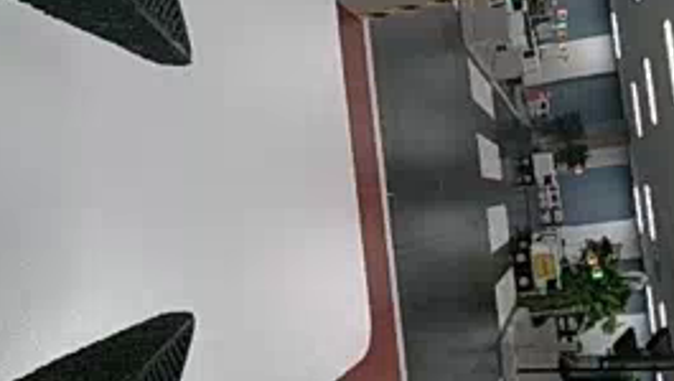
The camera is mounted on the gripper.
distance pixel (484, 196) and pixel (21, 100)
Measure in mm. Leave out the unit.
6618
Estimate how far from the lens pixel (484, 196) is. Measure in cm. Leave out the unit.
659.5
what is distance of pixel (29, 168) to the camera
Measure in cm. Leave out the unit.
27.3
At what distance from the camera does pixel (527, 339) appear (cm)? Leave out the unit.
772.1
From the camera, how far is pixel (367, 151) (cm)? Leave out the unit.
306.3
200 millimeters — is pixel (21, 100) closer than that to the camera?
No.
